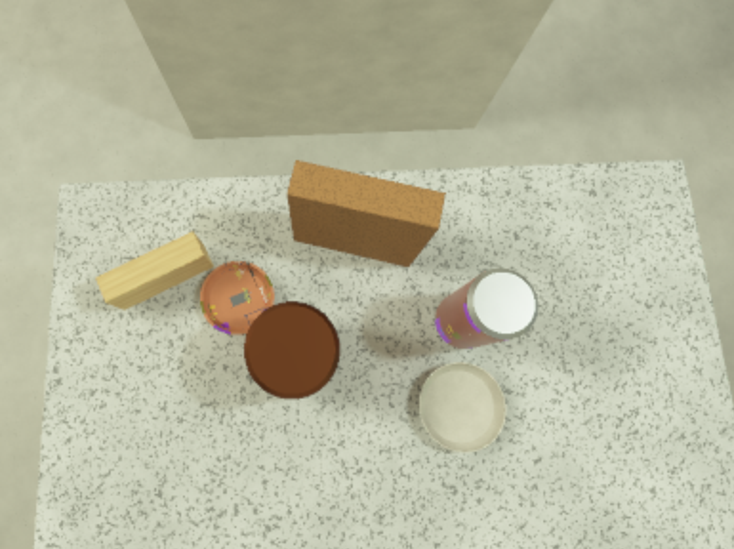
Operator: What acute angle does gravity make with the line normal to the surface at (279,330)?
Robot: 0 degrees
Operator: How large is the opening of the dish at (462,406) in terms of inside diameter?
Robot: 7 cm
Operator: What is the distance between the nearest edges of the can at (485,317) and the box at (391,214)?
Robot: 4 cm
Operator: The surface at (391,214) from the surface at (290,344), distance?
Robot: 12 cm
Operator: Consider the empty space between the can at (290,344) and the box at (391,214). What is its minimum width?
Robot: 7 cm
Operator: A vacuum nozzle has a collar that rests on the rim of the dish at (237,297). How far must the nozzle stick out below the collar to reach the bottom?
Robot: 1 cm
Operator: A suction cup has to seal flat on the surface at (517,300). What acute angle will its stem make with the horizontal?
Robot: 90 degrees
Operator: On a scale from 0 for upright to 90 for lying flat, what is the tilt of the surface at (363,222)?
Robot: 0 degrees
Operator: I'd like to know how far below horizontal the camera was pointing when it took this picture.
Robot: 79 degrees
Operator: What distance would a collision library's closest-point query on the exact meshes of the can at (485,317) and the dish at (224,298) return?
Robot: 15 cm
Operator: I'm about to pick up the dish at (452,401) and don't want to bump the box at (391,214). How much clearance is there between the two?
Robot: 10 cm
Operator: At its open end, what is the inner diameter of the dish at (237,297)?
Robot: 6 cm
